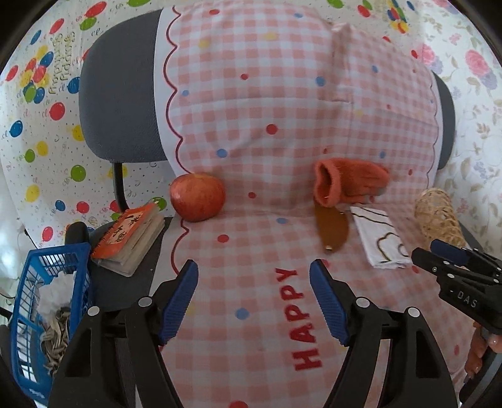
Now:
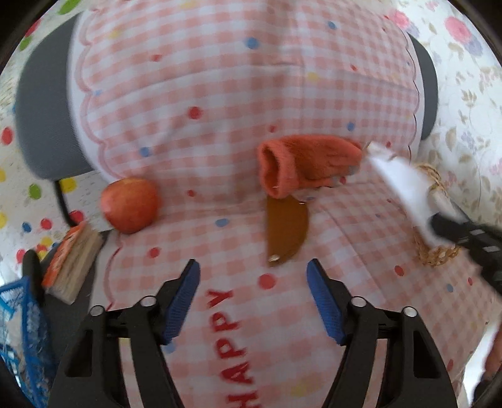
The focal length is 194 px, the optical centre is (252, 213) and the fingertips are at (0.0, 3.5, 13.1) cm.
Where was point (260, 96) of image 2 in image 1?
[321, 124]
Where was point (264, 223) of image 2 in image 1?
[316, 224]
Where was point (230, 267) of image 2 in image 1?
[292, 253]
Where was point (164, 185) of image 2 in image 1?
[230, 185]
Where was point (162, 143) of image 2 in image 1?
[238, 149]
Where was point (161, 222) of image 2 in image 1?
[224, 216]
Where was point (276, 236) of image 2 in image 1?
[327, 234]
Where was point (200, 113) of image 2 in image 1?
[276, 130]
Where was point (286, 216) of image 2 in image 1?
[332, 220]
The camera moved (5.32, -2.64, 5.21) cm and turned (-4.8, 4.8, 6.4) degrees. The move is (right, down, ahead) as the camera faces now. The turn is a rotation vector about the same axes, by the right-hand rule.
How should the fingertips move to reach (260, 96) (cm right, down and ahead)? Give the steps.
Match in image 1: (321, 124)
Lens distortion: too large to triangulate
Depth: about 18.7 cm
Right of the camera: about 0.9 cm
Down from the camera: about -13.0 cm
From the fingertips = (right, down, depth) - fingertips = (0.9, -13.0, 18.7) - (0.0, 3.5, 13.1) = (0.9, -16.5, 5.6) cm
Is that point where the fingertips would close? no
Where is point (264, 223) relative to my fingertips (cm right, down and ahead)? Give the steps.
Match in image 1: (316, 224)
Lens distortion: too large to triangulate
Depth: about 21.9 cm
Right of the camera = (x - centre x) * depth / focal length = (264 - 252) * 21.9 / 194 = 1.4 cm
Down from the camera = (y - centre y) * depth / focal length = (223 - 213) * 21.9 / 194 = 1.1 cm
From the fingertips = (right, down, depth) - fingertips = (1.4, 1.1, 21.9) - (0.0, 3.5, 13.1) = (1.4, -2.4, 8.8) cm
Is that point where the fingertips would close? no
